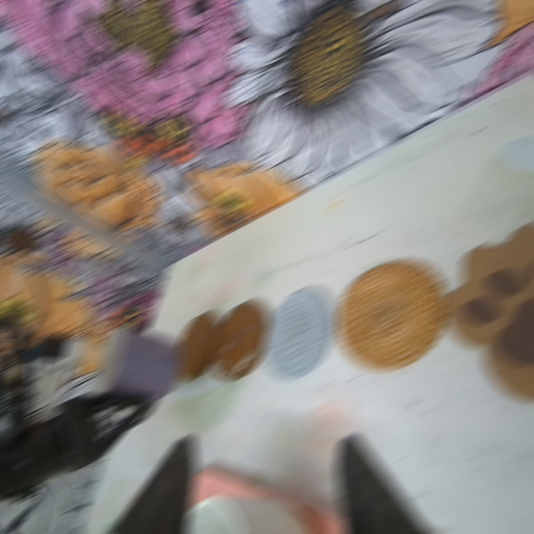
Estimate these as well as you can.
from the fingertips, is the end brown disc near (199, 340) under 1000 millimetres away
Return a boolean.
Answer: True
